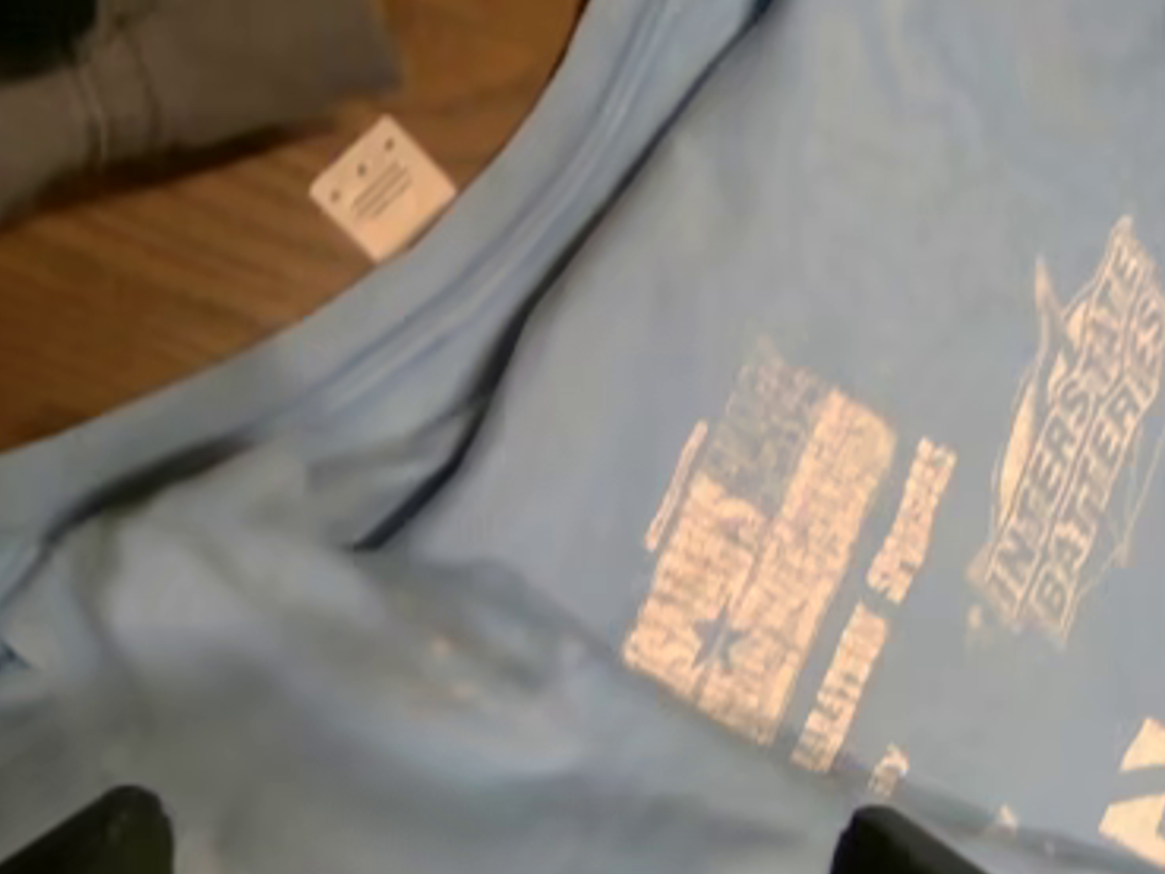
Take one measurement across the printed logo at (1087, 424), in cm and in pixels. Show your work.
Real span ≈ 12.1 cm
Edge pixels: (1042, 627), (1132, 224)
Span in pixels = √((1132 - 1042)² + (627 - 224)²) = 413 px
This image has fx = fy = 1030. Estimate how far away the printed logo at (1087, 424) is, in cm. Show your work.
Depth = focal length × real span / span in pixels = 1030 × 12.1 / 413 = 30.2 cm
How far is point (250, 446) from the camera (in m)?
0.221
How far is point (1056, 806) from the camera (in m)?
0.287
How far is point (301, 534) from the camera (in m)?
0.224
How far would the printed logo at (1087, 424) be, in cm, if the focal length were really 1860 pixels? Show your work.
Depth = focal length × real span / span in pixels = 1860 × 12.1 / 413 = 54.5 cm
